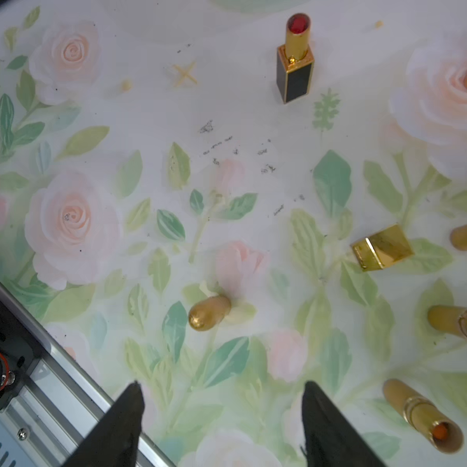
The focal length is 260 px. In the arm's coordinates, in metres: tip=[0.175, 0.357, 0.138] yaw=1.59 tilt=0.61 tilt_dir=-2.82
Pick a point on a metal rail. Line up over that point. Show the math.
Metal rail: pixel (13, 305)
Going straight down, the gripper lands at: (254, 328)
Error right in the image ~ -0.241 m
Error up in the image ~ 0.013 m
Image right, in the arm's axes = (cos(yaw), sin(yaw)) = (cos(1.59), sin(1.59)) = (-0.019, 1.000)
Image up, in the arm's axes = (-sin(yaw), cos(yaw)) = (-1.000, -0.019)
Move = error right * image right + error up * image up = -0.241 * (-0.019, 1.000) + 0.013 * (-1.000, -0.019) = (-0.008, -0.241) m
Target = tip + move = (0.175, 0.357) + (-0.008, -0.241) = (0.167, 0.116) m
Length of the move = sqrt((-0.008)**2 + (-0.241)**2) = 0.241 m
Lined up before moving (within 0.02 m)? 0.241 >= 0.02, so no
